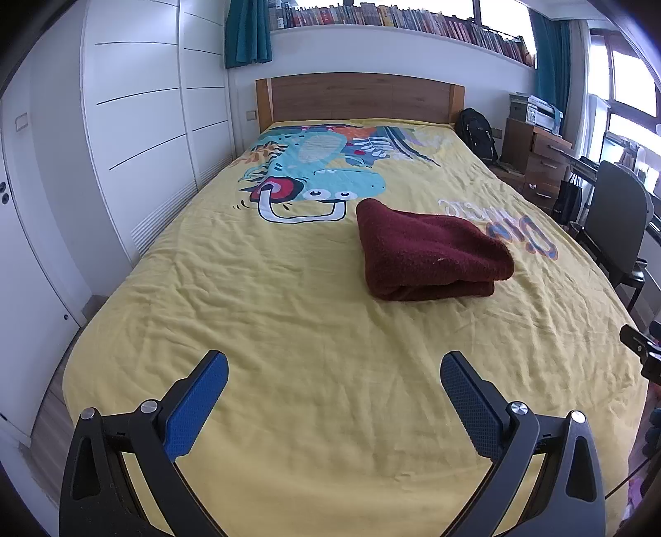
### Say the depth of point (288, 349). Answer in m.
0.353

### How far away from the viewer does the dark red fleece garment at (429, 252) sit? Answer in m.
0.378

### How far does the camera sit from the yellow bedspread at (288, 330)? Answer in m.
0.376

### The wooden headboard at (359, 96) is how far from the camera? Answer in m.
1.484

